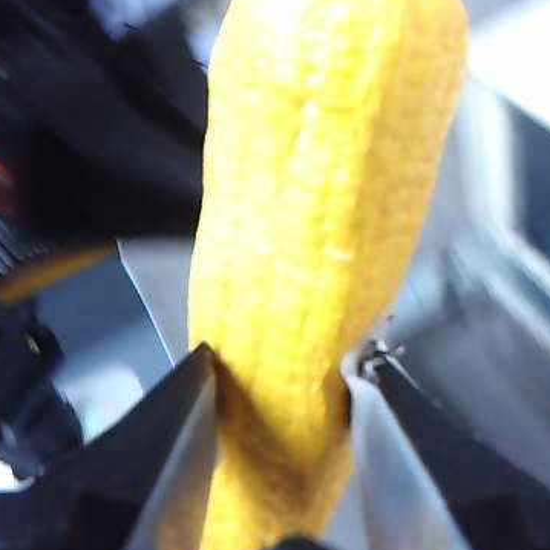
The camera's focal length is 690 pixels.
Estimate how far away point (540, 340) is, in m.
0.53
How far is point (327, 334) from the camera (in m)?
0.11
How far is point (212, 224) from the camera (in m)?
0.12
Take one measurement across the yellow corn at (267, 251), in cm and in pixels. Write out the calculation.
Physical size ≈ 3.7 cm
Opposite edges: (196, 231), (399, 288)
Size in the image = sqrt((399 - 196)^2 + (288 - 231)^2) = 211 px
